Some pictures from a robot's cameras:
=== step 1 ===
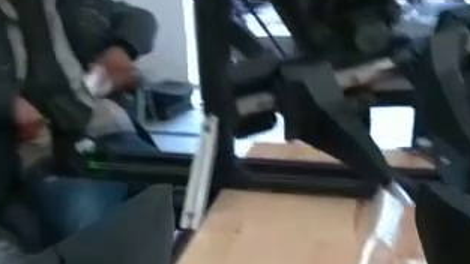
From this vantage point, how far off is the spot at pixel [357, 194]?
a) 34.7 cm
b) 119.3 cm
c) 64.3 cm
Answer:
c
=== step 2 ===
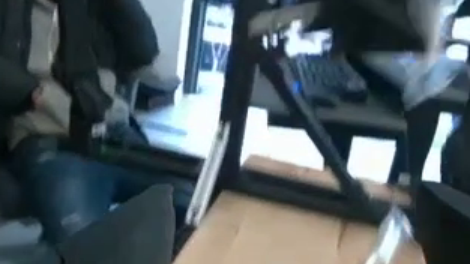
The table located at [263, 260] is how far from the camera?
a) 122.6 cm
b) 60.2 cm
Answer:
b
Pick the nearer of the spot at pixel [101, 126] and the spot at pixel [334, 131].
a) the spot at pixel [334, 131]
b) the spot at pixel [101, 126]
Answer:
b
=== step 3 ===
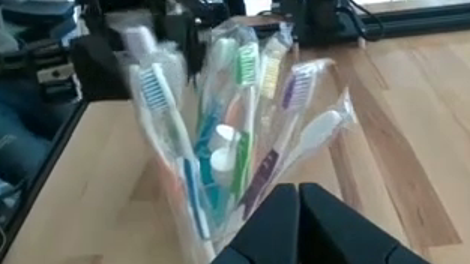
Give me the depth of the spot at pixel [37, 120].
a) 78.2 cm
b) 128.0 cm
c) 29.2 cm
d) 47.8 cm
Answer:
b
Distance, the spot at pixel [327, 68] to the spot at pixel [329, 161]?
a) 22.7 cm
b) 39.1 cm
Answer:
a
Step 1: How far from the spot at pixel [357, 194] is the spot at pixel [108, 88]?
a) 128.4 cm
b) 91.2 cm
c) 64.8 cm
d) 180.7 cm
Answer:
b
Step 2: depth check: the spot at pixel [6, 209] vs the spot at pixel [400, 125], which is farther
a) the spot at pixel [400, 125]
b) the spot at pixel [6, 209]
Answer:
b
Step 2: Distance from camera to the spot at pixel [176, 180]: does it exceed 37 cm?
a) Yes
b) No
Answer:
a
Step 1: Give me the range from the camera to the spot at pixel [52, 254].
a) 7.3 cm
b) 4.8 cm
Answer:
a
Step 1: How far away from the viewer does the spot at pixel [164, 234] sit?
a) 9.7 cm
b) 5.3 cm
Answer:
a
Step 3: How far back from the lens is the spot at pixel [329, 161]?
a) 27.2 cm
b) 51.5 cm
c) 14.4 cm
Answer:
b
